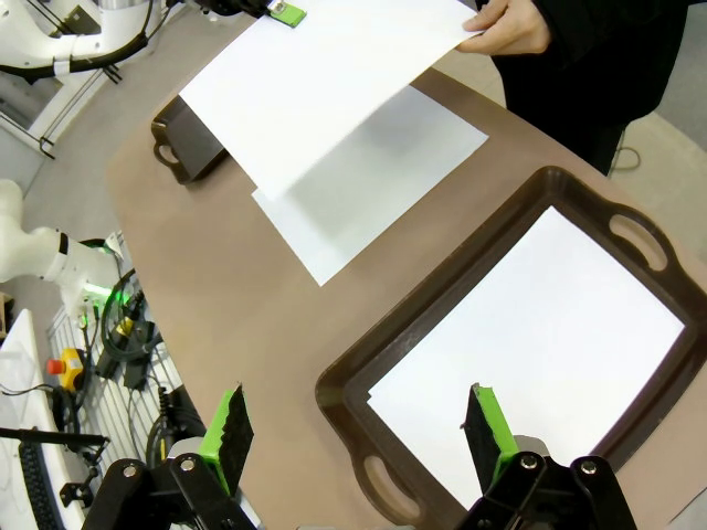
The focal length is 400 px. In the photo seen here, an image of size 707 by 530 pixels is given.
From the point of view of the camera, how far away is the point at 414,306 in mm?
432

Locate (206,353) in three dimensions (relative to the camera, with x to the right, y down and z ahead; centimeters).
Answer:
(-21.1, 10.8, 52.9)

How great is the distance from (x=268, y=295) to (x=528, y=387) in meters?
0.341

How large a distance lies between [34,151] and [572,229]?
487.4 centimetres

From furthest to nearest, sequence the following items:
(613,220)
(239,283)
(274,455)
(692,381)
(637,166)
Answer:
(637,166) > (239,283) > (274,455) > (613,220) > (692,381)

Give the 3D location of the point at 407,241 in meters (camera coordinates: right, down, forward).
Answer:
(0.062, -0.043, 0.480)

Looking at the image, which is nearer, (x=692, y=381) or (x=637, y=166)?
(x=692, y=381)

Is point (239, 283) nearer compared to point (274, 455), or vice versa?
point (274, 455)

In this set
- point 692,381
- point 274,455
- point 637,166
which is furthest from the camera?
point 637,166

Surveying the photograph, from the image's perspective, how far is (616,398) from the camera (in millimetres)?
332

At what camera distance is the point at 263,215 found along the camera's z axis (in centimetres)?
57.4

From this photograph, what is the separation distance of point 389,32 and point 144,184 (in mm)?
607

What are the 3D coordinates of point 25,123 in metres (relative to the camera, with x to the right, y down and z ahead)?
(-3.495, -1.634, 2.943)

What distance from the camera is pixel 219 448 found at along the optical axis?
10.5 centimetres

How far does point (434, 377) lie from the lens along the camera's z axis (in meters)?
0.410

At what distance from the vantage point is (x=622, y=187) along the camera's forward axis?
1.226 meters

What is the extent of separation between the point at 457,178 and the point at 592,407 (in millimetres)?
315

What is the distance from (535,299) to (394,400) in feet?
0.610

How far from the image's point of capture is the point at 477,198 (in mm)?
465

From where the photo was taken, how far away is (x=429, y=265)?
1.506ft

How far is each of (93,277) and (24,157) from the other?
404.0 cm

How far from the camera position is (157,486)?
0.089 meters

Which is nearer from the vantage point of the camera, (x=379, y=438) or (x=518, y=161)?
(x=379, y=438)
